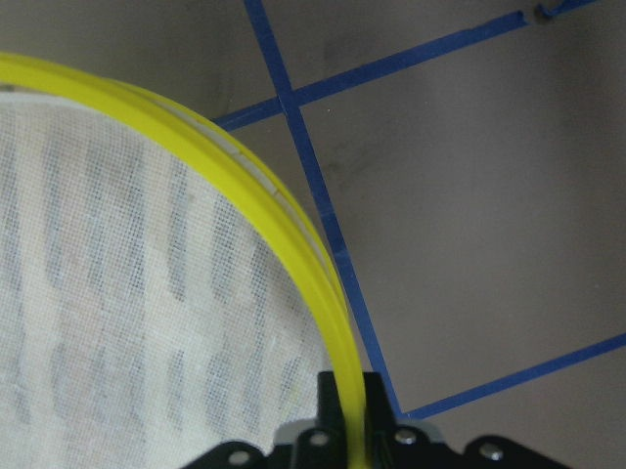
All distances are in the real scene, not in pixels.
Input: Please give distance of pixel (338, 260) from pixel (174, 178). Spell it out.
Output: seventeen centimetres
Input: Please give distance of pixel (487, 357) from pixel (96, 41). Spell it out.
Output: thirty-three centimetres
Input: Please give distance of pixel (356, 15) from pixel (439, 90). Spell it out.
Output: seven centimetres
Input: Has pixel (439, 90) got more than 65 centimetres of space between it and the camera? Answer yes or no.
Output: no
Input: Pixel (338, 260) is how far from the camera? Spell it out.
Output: thirty centimetres
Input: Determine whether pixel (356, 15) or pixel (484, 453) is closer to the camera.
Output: pixel (484, 453)
